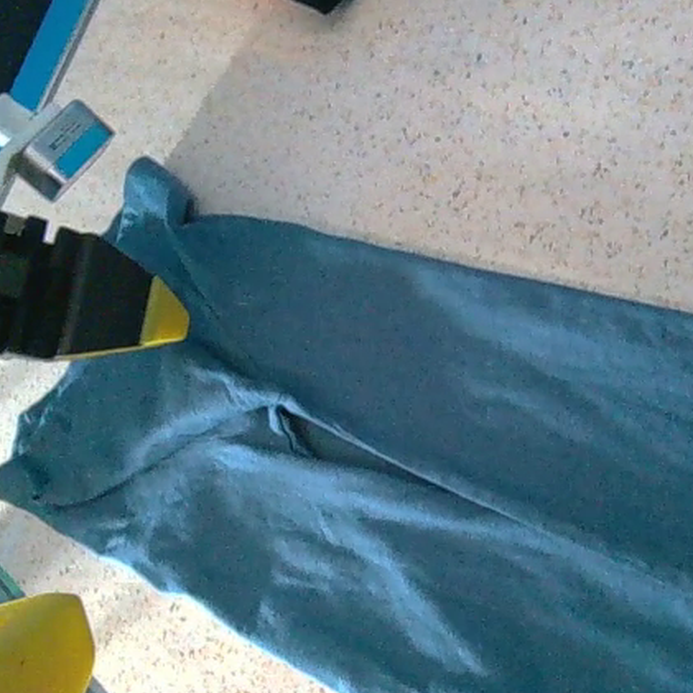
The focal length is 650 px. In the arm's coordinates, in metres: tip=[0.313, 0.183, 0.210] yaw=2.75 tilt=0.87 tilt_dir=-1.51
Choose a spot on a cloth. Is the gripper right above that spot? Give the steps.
Cloth: at (488, 497)
Spot straight below the gripper: (632, 596)
Offset right in the image ~ -0.059 m
Offset up in the image ~ 0.044 m
Image right, in the arm's axes = (cos(yaw), sin(yaw)) = (cos(2.75), sin(2.75)) = (-0.924, 0.382)
Image up, in the arm's axes = (-sin(yaw), cos(yaw)) = (-0.382, -0.924)
Move = offset right * image right + offset up * image up = -0.059 * (-0.924, 0.382) + 0.044 * (-0.382, -0.924) = (0.038, -0.063) m
Target = tip + move = (0.313, 0.183) + (0.038, -0.063) = (0.351, 0.120) m
Distance to move = sqrt(0.038**2 + (-0.063)**2) = 0.074 m
Lined up (within 0.02 m)? 0.074 >= 0.02, so no
